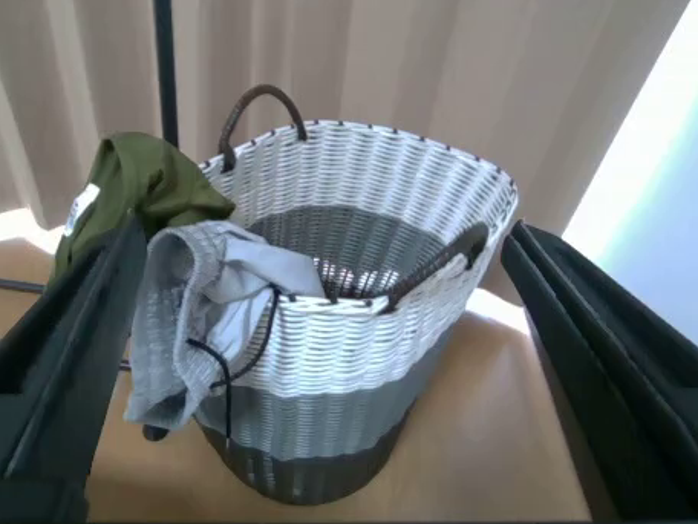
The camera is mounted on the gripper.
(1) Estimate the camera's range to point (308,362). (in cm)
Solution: 45.0 cm
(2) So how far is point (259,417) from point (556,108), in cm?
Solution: 73.3 cm
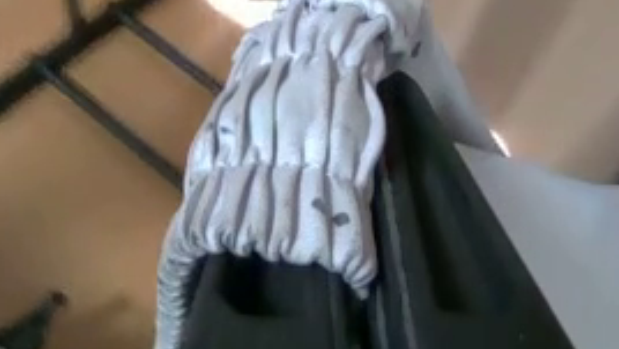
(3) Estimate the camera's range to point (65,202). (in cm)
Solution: 99.6 cm
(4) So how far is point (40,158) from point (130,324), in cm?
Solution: 27.0 cm
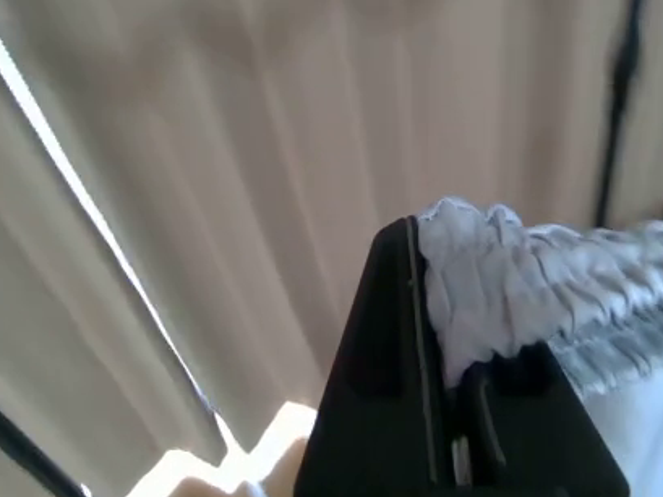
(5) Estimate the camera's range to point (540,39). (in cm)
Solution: 77.4 cm
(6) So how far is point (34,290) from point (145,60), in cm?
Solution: 38.7 cm
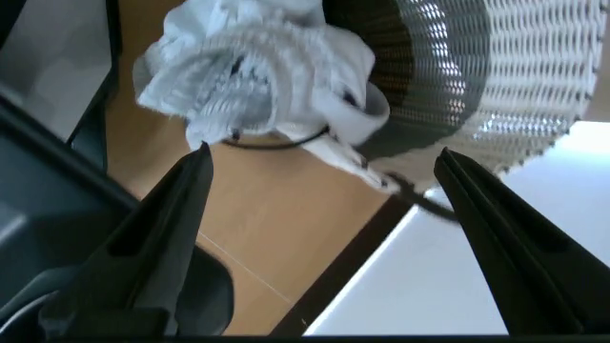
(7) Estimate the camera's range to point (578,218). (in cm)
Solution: 58.1 cm
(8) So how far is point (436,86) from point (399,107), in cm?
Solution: 8.0 cm
